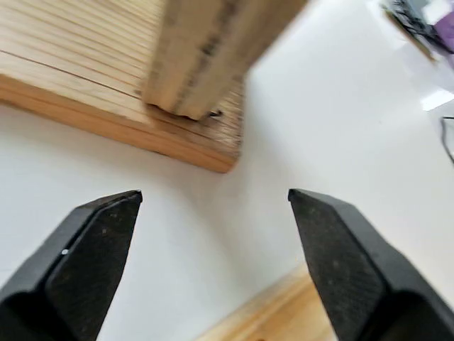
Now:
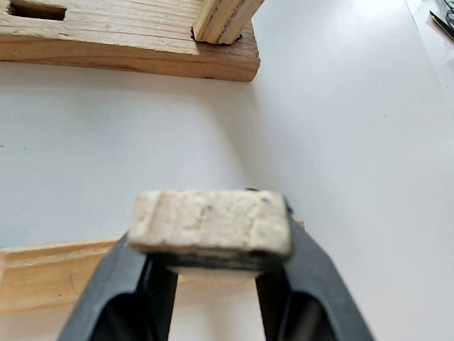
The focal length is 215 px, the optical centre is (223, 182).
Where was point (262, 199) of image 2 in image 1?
moved
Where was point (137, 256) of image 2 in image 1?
on the gripper
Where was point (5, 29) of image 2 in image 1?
out of view
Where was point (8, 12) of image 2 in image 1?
out of view
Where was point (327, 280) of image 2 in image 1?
on the gripper
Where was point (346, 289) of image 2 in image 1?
on the gripper
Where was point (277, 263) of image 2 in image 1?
on the gripper
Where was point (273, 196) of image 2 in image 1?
moved
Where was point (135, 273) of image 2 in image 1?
on the gripper
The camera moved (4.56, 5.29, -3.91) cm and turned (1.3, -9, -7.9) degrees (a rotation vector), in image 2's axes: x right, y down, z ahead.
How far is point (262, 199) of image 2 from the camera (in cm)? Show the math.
In image 1: it moved, so can't triangulate
Depth ≈ 6.0 cm
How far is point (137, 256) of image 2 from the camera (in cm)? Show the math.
In image 1: it moves with the camera, so can't triangulate
Depth ≈ 6.4 cm
